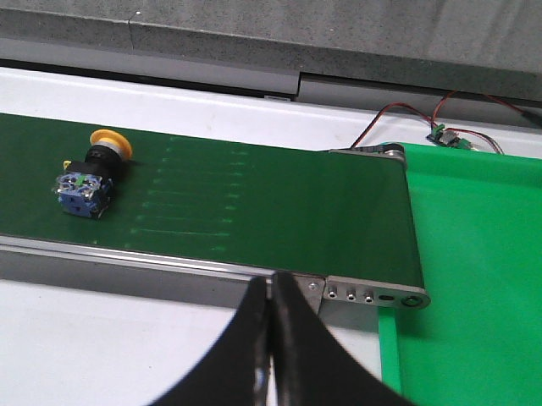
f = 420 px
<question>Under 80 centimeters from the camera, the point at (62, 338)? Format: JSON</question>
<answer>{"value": true}</answer>
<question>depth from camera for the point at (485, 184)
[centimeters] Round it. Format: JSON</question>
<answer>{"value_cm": 50}</answer>
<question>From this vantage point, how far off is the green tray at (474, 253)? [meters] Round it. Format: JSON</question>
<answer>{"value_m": 0.43}</answer>
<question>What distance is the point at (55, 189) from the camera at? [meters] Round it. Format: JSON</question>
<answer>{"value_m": 0.36}</answer>
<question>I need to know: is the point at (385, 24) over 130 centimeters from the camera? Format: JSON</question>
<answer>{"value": false}</answer>
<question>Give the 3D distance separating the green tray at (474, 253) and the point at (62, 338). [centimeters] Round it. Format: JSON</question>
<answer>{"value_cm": 40}</answer>
